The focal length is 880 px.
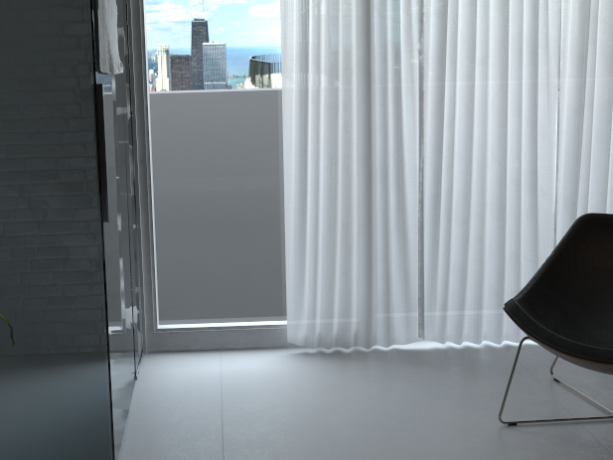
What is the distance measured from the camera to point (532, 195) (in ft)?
13.1

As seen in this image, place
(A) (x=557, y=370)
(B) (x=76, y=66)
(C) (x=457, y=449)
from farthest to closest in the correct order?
(A) (x=557, y=370) > (C) (x=457, y=449) > (B) (x=76, y=66)

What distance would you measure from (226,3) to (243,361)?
160 cm

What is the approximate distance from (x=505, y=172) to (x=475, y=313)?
660 mm

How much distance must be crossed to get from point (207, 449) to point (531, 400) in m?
1.29

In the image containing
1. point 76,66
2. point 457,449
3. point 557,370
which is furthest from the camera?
point 557,370

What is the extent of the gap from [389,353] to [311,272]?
51 centimetres

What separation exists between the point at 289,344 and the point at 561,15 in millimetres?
1904

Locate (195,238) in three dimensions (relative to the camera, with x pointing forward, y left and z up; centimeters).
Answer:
(403, 51, -4)

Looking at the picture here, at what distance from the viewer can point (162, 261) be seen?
4.04m

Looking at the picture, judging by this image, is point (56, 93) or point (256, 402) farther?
point (256, 402)

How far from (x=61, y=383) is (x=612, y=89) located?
265cm

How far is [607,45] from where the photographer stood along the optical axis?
3927 mm

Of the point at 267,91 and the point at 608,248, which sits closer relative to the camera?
the point at 608,248

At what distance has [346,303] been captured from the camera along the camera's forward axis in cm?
402

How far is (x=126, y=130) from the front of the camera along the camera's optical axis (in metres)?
3.59

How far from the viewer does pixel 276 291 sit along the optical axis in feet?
13.5

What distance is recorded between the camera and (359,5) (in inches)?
150

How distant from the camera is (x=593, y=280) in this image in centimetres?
351

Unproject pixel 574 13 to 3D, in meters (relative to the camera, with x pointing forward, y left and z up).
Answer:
(3.92, -1.17, 0.95)

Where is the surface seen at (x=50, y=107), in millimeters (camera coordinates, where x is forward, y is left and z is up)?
(2636, 789, 376)

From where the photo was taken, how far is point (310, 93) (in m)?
3.88

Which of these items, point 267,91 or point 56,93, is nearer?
point 56,93
